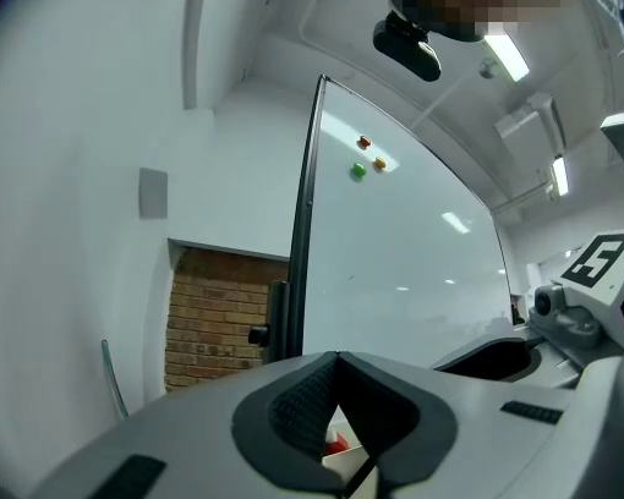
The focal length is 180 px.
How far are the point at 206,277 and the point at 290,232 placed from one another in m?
0.516

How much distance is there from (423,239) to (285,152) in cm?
115.8

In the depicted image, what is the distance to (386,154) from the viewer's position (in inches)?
15.47

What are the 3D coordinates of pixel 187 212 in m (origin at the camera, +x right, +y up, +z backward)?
(-0.637, 0.196, -0.870)

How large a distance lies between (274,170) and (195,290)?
2.736 ft

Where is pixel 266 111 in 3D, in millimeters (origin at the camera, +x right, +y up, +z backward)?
(-380, 1075, -1275)

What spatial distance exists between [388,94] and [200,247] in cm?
206.8

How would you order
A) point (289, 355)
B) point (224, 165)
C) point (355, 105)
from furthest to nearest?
point (224, 165) > point (355, 105) > point (289, 355)

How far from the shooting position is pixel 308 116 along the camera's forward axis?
1.434 m

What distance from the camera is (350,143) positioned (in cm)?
34.3

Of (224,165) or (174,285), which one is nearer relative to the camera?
(174,285)

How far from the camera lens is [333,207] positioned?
268mm

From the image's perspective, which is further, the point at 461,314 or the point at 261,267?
the point at 261,267

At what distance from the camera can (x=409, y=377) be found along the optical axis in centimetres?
5.8

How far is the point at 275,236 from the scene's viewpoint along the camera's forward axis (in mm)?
1017

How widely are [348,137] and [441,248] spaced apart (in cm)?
33.0

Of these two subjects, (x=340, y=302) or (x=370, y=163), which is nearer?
(x=340, y=302)

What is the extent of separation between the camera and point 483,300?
0.441 meters

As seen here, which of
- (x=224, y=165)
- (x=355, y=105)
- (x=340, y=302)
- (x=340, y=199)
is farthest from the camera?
(x=224, y=165)

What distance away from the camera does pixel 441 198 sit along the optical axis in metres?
0.469

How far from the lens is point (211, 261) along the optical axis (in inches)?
37.79

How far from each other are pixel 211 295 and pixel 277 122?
127.5cm

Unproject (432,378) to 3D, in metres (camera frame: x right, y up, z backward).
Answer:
(0.045, -0.049, -0.051)
